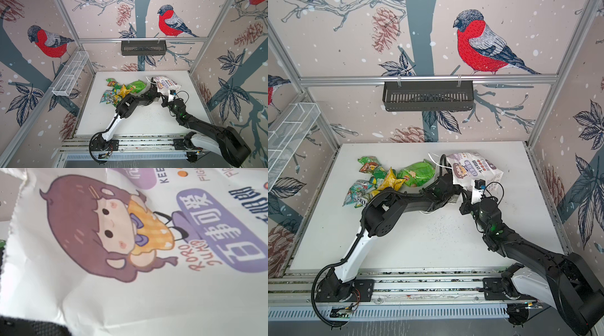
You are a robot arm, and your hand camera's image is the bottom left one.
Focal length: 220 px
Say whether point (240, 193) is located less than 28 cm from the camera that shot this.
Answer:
yes
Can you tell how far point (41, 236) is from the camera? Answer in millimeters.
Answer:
104 mm, roughly.
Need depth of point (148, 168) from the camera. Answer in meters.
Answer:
About 0.215 m from the camera.
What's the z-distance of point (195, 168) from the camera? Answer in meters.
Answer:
Roughly 0.229 m.
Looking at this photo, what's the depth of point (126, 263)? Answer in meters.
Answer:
Roughly 0.116 m.
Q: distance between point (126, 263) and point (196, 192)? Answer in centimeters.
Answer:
I'd say 11.2 cm.
